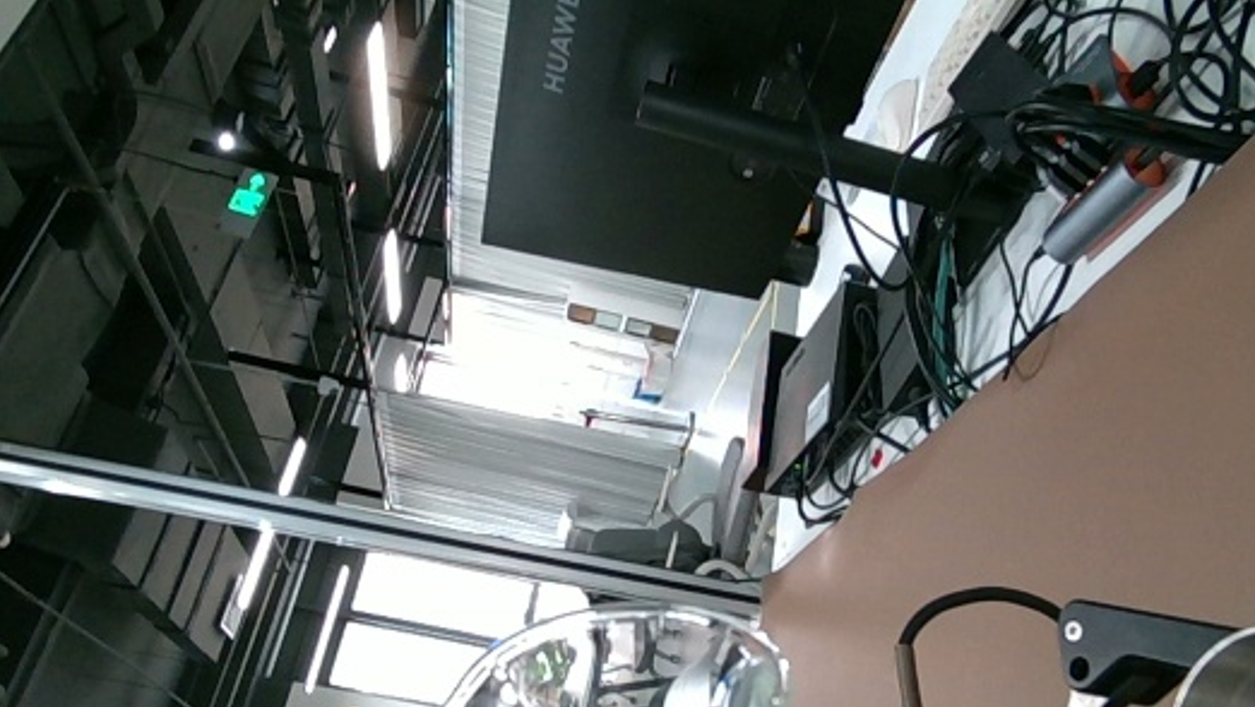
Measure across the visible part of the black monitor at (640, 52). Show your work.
Actual size ≈ 31.4 cm
Edges: (509, 37), (867, 80)
Size in the image = √((867 - 509)² + (80 - 37)²) = 361 px
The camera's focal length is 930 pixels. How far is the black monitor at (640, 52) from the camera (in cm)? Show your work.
Distance from the camera = focal length × actual size / size in the image = 930 × 31.4 / 361 = 80.9 cm
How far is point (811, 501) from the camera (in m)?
1.111
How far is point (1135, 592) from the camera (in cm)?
51.3
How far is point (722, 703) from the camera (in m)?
0.155
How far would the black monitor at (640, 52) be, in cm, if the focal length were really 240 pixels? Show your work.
Distance from the camera = focal length × actual size / size in the image = 240 × 31.4 / 361 = 20.9 cm
